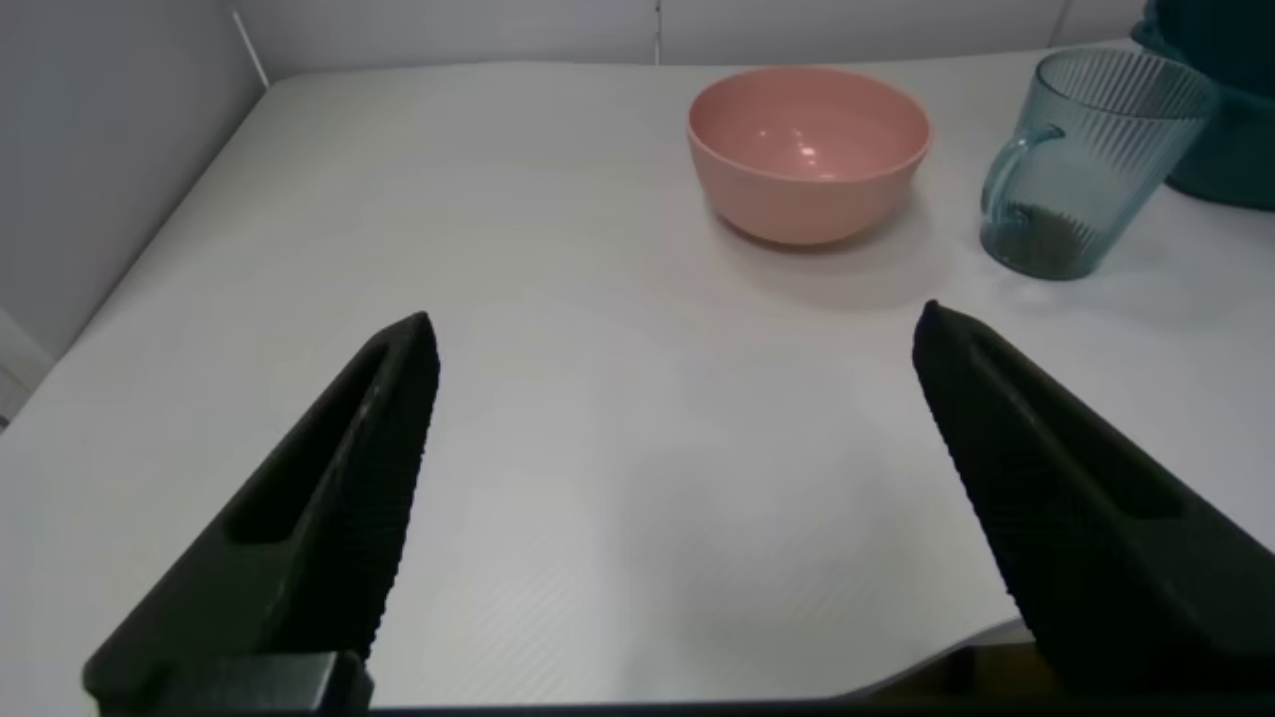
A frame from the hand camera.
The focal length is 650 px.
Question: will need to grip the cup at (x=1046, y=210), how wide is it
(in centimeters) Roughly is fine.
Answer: about 8 centimeters

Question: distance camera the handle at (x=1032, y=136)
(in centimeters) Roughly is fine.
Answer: about 33 centimeters

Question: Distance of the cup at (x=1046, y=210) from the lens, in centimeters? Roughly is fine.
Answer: about 35 centimeters

